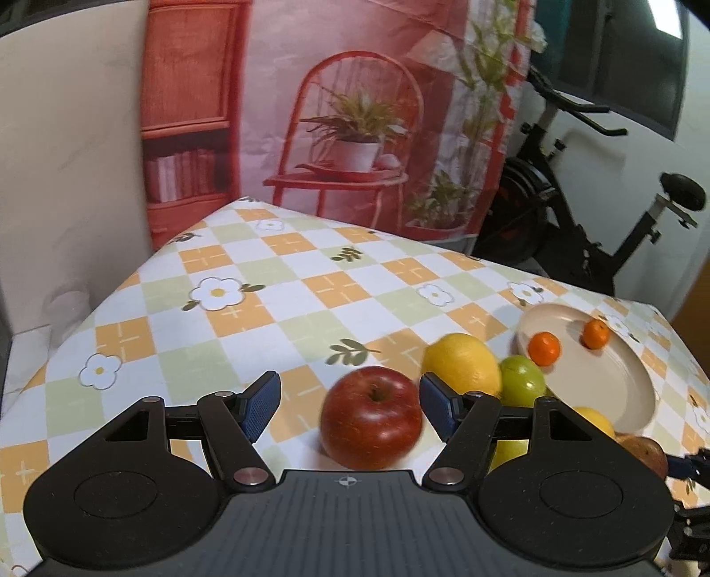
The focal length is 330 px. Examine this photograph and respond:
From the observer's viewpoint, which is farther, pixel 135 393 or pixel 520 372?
pixel 520 372

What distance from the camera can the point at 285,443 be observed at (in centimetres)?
20.3

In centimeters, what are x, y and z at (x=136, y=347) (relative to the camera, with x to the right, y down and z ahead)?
(-18.1, 4.1, 24.0)

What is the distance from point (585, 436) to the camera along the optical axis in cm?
6.6

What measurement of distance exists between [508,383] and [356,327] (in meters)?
0.146

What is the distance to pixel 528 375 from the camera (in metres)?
0.231

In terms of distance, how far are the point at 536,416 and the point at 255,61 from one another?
74.6cm

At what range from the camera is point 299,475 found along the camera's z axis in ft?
0.201

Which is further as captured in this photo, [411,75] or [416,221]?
[416,221]

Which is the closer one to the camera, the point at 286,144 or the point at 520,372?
the point at 520,372

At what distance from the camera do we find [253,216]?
479 mm

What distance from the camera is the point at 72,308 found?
800 millimetres

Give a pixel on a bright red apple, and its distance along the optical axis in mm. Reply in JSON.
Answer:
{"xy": [371, 424], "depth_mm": 164}

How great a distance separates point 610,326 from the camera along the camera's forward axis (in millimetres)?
389

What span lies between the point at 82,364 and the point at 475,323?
15.25 inches

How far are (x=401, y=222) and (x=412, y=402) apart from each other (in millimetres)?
956

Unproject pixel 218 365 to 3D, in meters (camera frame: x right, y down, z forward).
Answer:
(-0.102, 0.051, 0.245)

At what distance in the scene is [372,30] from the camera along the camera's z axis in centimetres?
61.6
